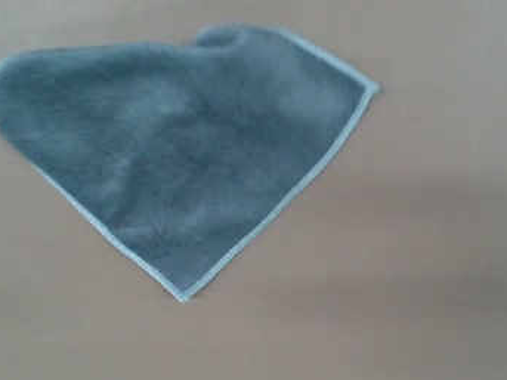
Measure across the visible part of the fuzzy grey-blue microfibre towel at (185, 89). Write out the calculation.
Real size: about 20.0 cm
Edge pixels: (72, 203), (249, 25)
Size in the image = sqrt((249 - 72)^2 + (203 - 25)^2) = 251 px
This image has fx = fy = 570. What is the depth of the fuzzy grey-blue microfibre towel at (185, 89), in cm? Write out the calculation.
Distance from the camera = focal length * real size / size in the image = 570 * 20.0 / 251 = 45.4 cm
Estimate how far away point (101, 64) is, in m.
0.432
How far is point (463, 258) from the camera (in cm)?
49.1
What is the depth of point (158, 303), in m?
0.493
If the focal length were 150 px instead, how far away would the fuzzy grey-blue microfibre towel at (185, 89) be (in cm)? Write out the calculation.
Distance from the camera = focal length * real size / size in the image = 150 * 20.0 / 251 = 12.0 cm
